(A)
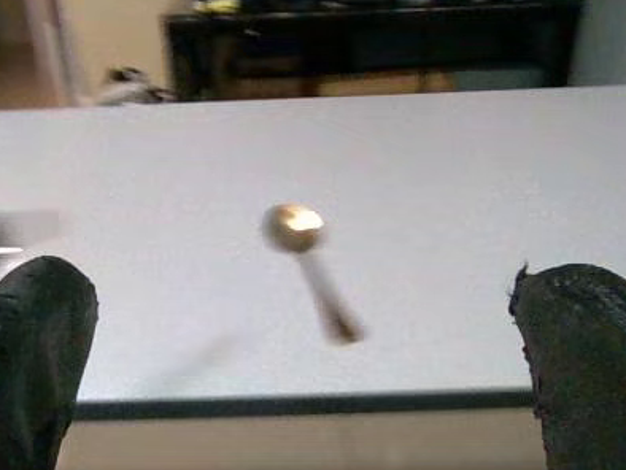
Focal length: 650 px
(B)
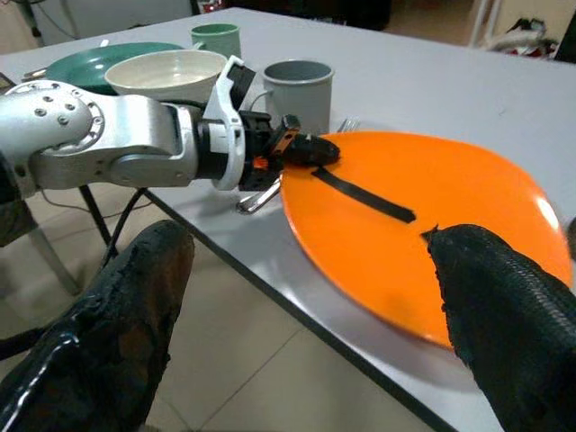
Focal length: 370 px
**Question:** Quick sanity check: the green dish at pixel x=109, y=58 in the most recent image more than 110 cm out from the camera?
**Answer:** no

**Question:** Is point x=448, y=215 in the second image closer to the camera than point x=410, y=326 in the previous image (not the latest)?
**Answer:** yes

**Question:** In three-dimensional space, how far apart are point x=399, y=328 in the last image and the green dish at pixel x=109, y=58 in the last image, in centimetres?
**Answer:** 69.6

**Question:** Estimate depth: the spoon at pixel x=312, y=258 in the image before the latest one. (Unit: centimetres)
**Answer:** 48.8

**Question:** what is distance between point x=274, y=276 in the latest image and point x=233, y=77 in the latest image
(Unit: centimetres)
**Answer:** 16.6

